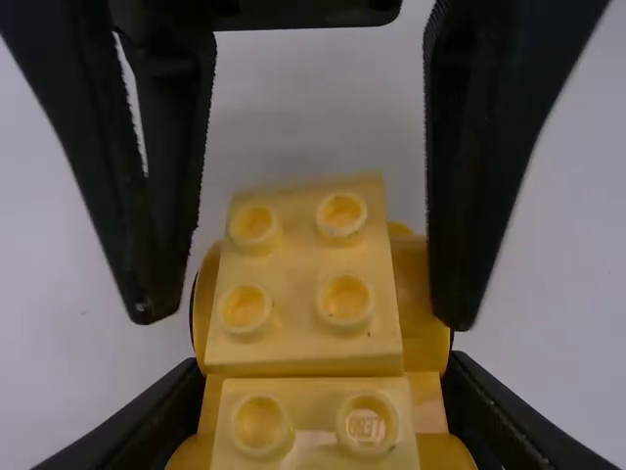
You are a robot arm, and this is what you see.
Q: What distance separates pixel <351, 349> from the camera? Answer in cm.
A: About 6.3 cm.
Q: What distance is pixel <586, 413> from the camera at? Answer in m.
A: It's 0.095 m away.
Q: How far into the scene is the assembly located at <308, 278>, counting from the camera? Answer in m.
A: Approximately 0.070 m.
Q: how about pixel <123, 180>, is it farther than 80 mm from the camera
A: Nope
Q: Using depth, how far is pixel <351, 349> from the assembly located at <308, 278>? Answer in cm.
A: Around 1.5 cm, point to point.
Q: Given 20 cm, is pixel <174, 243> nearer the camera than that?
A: Yep
